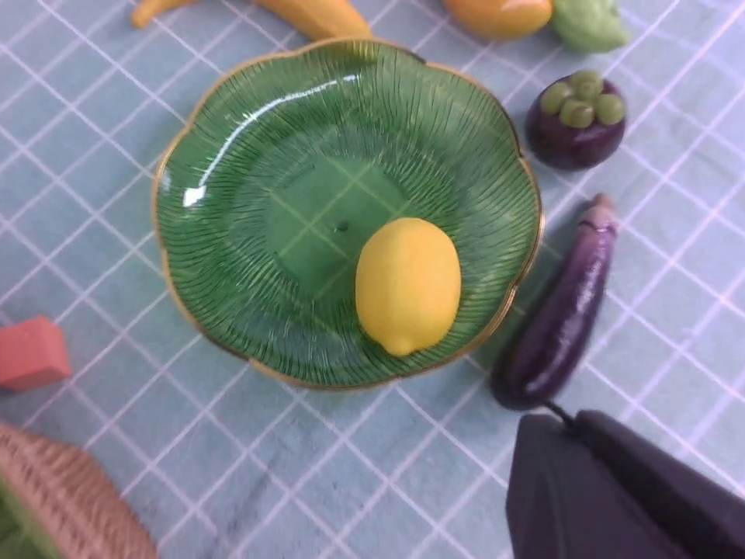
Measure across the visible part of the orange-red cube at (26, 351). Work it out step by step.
Actual size ≈ 4.5 cm
Endpoints: (18, 323), (37, 387)
Size in pixels = √((37 − 18)² + (387 − 323)²) = 67 px
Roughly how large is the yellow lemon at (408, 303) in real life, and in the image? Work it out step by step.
Actual size ≈ 8.2 cm
Endpoints: (408, 217), (408, 354)
Size in pixels = 354 − 217 = 137 px
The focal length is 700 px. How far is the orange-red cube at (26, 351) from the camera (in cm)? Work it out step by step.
Distance = focal length × actual size / size in pixels = 700 × 4.5 / 67 = 47.0 cm
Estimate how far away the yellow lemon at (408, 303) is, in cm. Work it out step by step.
Distance = focal length × actual size / size in pixels = 700 × 8.2 / 137 = 41.9 cm
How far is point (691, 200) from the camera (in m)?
0.481
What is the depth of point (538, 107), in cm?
47.1
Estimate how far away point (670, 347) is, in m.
0.451
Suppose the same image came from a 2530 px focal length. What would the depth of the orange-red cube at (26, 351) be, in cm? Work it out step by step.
Distance = focal length × actual size / size in pixels = 2530 × 4.5 / 67 = 169.9 cm
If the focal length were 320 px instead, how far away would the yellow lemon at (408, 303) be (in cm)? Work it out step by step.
Distance = focal length × actual size / size in pixels = 320 × 8.2 / 137 = 19.2 cm
